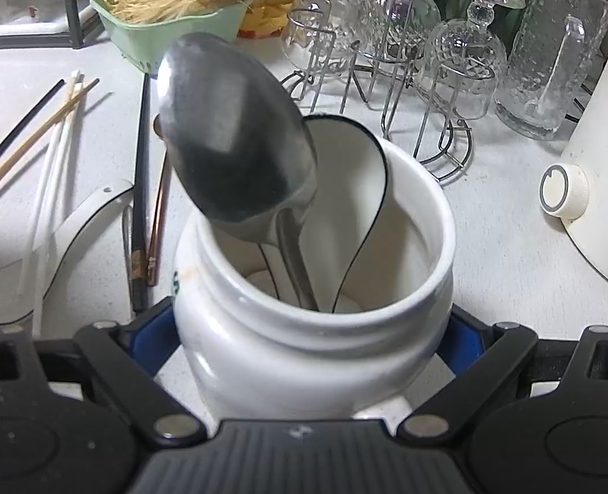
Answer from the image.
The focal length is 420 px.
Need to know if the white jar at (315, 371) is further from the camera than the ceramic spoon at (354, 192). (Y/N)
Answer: N.
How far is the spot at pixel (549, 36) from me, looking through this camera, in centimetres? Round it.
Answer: 28 centimetres.
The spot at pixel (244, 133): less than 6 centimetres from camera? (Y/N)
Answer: N.
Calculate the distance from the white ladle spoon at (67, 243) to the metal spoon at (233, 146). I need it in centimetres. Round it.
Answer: 19 centimetres.
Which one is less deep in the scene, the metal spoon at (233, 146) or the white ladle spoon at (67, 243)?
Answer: The metal spoon.
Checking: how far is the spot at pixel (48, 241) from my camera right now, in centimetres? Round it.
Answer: 23 centimetres.
